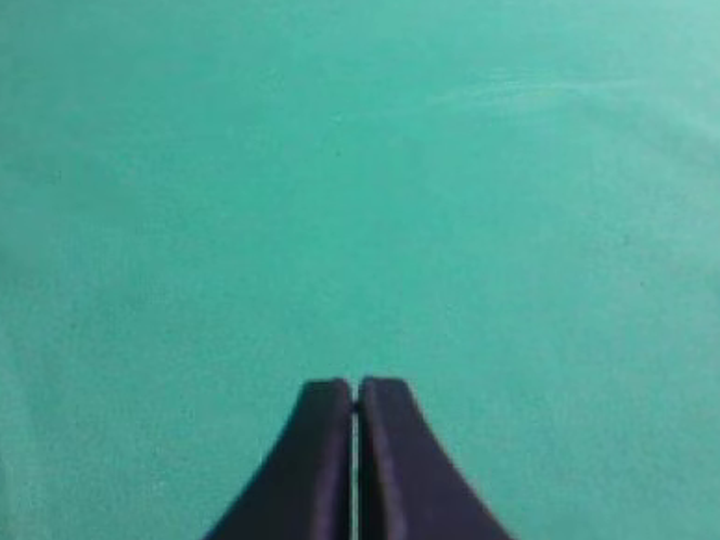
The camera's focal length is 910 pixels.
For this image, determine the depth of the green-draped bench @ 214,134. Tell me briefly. 14.6 inches or so.
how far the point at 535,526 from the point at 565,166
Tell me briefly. Estimated: 5.9 inches.
